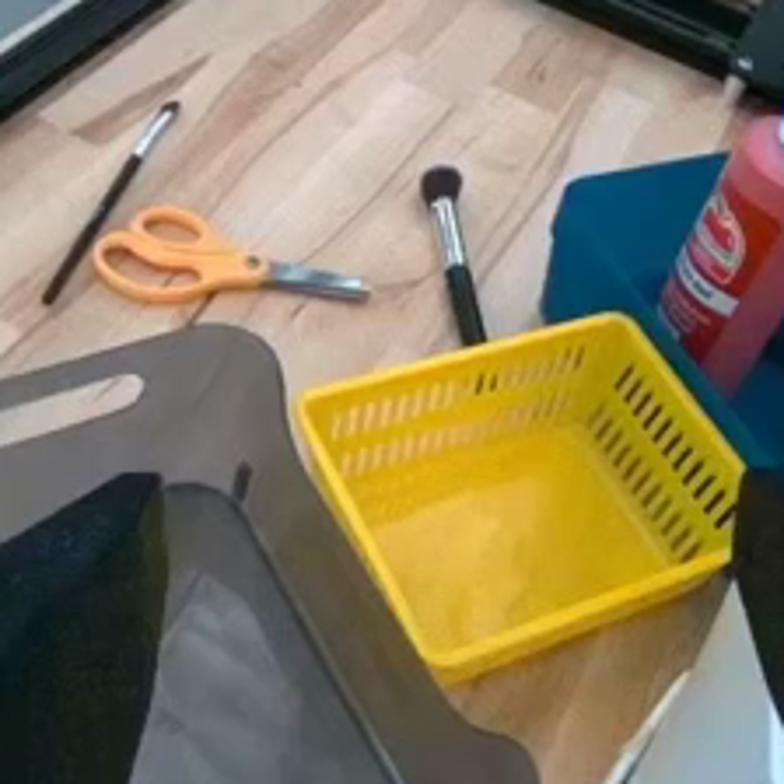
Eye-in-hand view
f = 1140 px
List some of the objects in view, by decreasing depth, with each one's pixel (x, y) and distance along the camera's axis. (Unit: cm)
1. orange scissors: [180, 239]; 53.3 cm
2. yellow plastic basket: [523, 495]; 46.8 cm

